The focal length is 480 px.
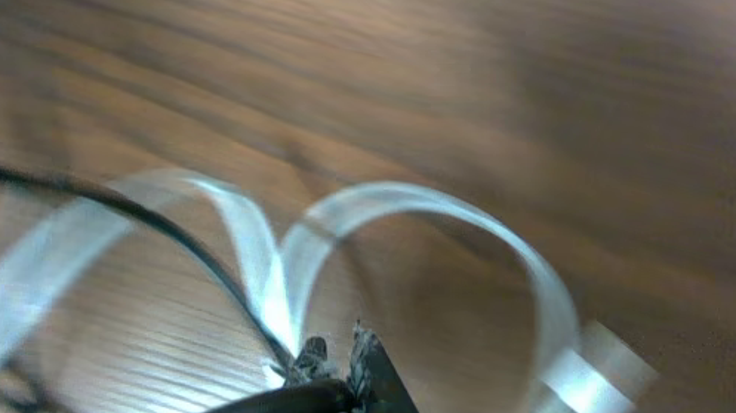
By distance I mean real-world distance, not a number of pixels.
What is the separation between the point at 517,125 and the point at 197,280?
0.402ft

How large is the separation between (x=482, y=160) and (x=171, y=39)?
0.12m

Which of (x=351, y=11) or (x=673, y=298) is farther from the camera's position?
(x=351, y=11)

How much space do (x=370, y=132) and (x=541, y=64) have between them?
0.214ft

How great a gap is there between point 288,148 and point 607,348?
124 millimetres

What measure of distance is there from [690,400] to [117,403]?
0.18m

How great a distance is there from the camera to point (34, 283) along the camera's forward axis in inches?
6.28

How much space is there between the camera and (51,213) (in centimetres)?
16.5

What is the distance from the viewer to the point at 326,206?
0.543ft

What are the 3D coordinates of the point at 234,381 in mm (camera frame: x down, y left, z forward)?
(57, 44, 153)

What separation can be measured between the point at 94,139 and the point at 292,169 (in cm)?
7.6

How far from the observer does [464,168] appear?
168mm

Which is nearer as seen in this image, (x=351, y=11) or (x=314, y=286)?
(x=314, y=286)

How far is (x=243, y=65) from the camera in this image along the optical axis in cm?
17.7

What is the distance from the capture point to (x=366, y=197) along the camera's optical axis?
166mm

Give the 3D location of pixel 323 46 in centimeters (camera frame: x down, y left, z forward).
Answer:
(-5.9, 1.7, 17.8)

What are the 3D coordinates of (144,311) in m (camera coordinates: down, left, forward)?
(0.036, 0.076, 0.158)

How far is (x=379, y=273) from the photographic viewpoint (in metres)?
0.16

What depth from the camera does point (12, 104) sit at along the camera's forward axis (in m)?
0.17

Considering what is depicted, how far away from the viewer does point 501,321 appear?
0.516 feet
